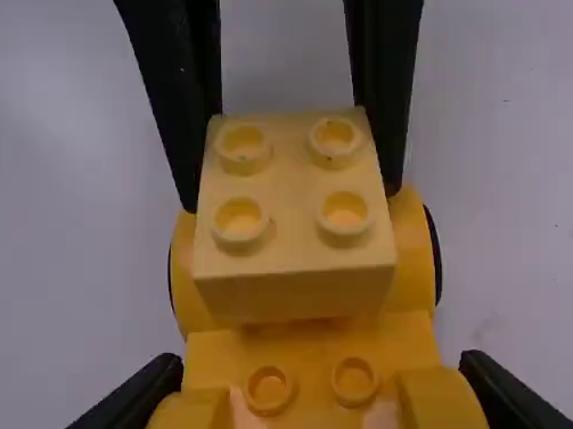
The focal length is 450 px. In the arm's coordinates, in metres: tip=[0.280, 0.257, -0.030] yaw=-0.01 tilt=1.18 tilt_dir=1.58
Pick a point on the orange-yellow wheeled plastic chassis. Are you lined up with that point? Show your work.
Orange-yellow wheeled plastic chassis: pixel (312, 339)
Going straight down, the gripper lands at: (325, 378)
Offset right in the image ≈ -0.002 m
Offset up in the image ≈ 0.004 m
Image right, in the arm's axes = (cos(yaw), sin(yaw)) = (cos(-0.01), sin(-0.01)) = (1.000, -0.010)
Image up, in the arm's axes = (-sin(yaw), cos(yaw)) = (0.010, 1.000)
Move = offset right × image right + offset up × image up = -0.002 × (1.000, -0.010) + 0.004 × (0.010, 1.000) = (-0.002, 0.004) m
Target = tip + move = (0.280, 0.257) + (-0.002, 0.004) = (0.278, 0.261) m
Length of the move = √((-0.002)² + 0.004²) = 0.004 m
Lined up (within 0.02 m)? 0.004 < 0.02, so yes
